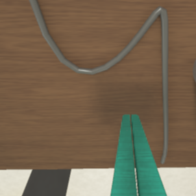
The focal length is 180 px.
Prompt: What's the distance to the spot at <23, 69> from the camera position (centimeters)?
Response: roughly 20.4 cm

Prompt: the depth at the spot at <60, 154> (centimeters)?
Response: roughly 28.9 cm

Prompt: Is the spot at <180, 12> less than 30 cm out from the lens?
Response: yes

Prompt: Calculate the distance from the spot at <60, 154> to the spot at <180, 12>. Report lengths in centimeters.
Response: roughly 25.0 cm

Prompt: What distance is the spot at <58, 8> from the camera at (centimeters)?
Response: roughly 16.4 cm

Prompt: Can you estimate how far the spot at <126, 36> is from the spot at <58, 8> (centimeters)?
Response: roughly 6.6 cm

